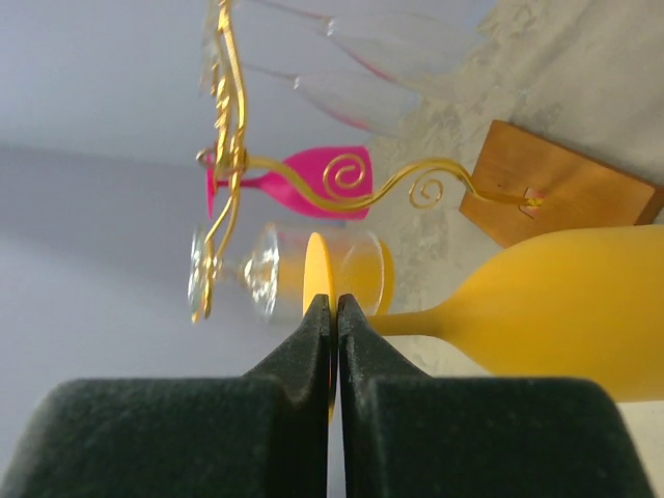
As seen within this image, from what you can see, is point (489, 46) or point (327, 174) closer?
point (327, 174)

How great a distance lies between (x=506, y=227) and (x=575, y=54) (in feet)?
0.598

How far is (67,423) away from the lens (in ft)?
0.107

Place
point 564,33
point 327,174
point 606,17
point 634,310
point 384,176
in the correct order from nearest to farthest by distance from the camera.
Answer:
point 634,310, point 327,174, point 606,17, point 564,33, point 384,176

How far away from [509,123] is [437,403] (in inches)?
19.57

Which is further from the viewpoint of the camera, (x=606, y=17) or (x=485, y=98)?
(x=485, y=98)

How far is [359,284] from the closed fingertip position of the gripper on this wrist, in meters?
0.110

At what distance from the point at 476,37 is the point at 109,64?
0.539 meters

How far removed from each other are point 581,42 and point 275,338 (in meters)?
0.755

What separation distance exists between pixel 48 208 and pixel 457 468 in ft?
3.291

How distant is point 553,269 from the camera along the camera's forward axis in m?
0.158

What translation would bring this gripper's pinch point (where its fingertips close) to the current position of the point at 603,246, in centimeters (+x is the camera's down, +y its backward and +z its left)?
(-1.9, -1.2, -10.7)

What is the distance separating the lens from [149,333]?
0.829 m

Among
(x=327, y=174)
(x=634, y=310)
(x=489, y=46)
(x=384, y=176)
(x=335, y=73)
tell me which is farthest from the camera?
(x=384, y=176)

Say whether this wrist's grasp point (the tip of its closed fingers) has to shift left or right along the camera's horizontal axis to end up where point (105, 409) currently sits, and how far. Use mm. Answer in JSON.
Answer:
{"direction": "left", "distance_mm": 18}

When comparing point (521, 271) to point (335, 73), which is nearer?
point (521, 271)

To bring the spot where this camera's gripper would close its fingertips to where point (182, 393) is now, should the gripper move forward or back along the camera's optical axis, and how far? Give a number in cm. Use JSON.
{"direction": "back", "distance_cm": 11.5}

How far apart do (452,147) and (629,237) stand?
0.442 meters

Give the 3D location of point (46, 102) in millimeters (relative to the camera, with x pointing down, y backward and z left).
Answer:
(-261, -688, 501)

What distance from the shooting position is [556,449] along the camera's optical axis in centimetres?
3.1

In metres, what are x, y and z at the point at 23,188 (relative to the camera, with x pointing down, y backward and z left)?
(-0.135, -0.816, 0.642)

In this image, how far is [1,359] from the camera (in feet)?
2.425

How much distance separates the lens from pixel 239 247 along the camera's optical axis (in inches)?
36.82

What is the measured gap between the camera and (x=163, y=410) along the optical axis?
3.3 centimetres

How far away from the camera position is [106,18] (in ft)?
1.749

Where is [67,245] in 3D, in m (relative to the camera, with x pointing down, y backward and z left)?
(-0.019, -0.819, 0.552)

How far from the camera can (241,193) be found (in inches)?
38.17
